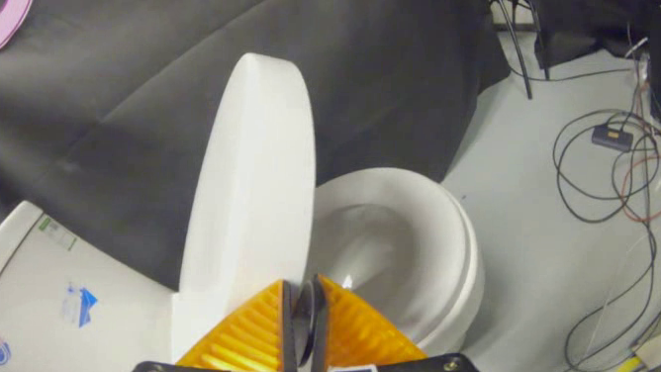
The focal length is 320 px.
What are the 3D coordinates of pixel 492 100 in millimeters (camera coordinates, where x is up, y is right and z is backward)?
(324, 570, -992)

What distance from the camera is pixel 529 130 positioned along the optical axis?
0.815m

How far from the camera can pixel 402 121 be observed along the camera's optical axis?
2.498 ft

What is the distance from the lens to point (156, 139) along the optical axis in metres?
0.607

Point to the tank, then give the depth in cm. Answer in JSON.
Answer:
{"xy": [48, 307], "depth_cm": 25.8}

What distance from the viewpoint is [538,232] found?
0.614 m

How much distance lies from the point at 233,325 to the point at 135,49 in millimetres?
637

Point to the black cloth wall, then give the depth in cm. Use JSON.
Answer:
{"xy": [207, 21], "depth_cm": 51.6}

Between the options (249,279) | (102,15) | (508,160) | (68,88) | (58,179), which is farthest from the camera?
(508,160)

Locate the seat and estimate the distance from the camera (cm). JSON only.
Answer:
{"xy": [435, 243], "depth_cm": 32.0}

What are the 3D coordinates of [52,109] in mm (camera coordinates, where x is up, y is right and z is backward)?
(178, -591, -488)

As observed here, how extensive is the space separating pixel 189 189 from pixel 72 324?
46.0 cm

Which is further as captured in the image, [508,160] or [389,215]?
[508,160]

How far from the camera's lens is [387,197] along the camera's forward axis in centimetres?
40.5

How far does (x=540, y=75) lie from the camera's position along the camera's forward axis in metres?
0.923

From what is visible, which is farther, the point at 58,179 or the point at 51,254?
the point at 58,179

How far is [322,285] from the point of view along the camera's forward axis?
13.1 centimetres

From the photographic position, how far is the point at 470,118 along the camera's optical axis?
90.3cm

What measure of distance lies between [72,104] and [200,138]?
1.003ft

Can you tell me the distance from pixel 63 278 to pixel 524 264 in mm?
819

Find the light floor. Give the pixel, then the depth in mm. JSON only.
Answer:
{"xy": [534, 228], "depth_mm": 625}

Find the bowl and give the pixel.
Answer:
(380,248)
